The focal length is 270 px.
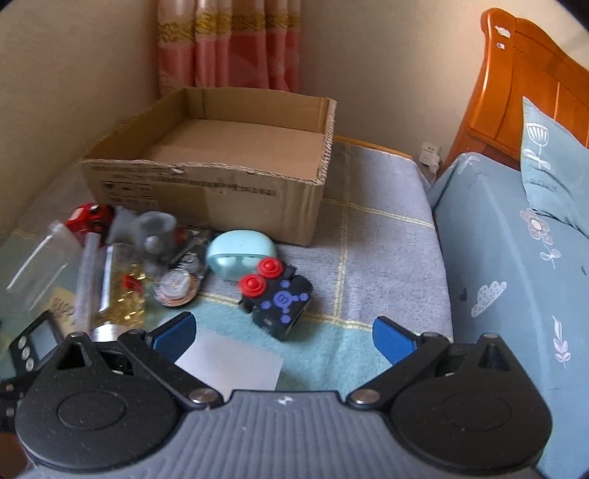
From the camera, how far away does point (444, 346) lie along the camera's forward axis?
0.08 metres

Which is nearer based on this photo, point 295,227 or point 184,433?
point 184,433

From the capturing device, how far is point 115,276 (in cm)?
18.1

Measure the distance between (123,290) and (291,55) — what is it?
911mm

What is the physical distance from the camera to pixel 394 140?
3.391 feet

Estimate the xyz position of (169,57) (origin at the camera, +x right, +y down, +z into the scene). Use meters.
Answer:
(-0.246, -0.418, 0.438)

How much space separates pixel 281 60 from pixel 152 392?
827mm

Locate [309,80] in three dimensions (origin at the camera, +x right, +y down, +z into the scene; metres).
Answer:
(0.096, -0.676, 0.923)

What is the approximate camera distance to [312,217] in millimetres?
230

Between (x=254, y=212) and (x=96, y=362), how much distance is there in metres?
0.19

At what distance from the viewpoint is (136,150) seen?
0.31 m

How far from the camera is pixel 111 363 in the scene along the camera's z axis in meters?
0.08

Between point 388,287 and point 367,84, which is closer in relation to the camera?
point 388,287

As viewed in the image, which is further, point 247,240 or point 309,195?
point 247,240

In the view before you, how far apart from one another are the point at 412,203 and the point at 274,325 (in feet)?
0.84

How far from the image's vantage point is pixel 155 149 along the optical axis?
0.33 m

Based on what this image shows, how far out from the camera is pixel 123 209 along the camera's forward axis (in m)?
0.22

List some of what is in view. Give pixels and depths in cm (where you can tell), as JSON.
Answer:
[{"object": "white block", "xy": [228, 362]}, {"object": "open cardboard box", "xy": [206, 192], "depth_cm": 22.5}, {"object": "grey plush toy", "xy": [151, 230], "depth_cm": 20.7}, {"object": "teal earbud case", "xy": [239, 252], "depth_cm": 22.8}, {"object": "small round tin", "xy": [176, 289], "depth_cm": 21.3}]
